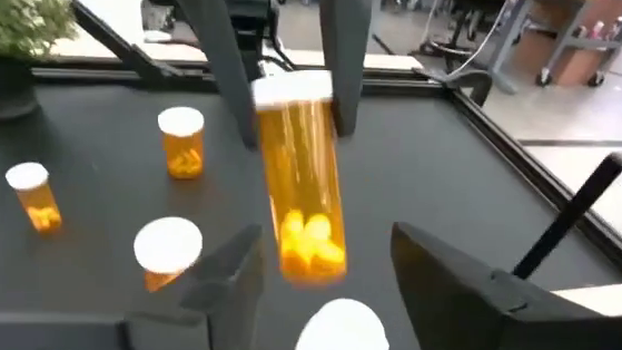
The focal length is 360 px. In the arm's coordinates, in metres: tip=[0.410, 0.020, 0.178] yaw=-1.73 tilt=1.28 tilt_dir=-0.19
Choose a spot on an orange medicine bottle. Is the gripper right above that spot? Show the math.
Orange medicine bottle: pixel (303, 195)
Spot straight below the gripper: (326, 243)
Offset right in the image ≈ -0.009 m
Offset up in the image ≈ 0.010 m
Image right, in the arm's axes = (cos(yaw), sin(yaw)) = (cos(-1.73), sin(-1.73)) = (-0.159, -0.987)
Image up, in the arm's axes = (-sin(yaw), cos(yaw)) = (0.987, -0.159)
Move = offset right × image right + offset up × image up = -0.009 × (-0.159, -0.987) + 0.010 × (0.987, -0.159) = (0.011, 0.007) m
Goal = tip + move = (0.410, 0.020) + (0.011, 0.007) = (0.421, 0.027) m
Length of the move = √(0.011² + 0.007²) = 0.013 m
Lined up (within 0.02 m)? 0.013 < 0.02, so yes
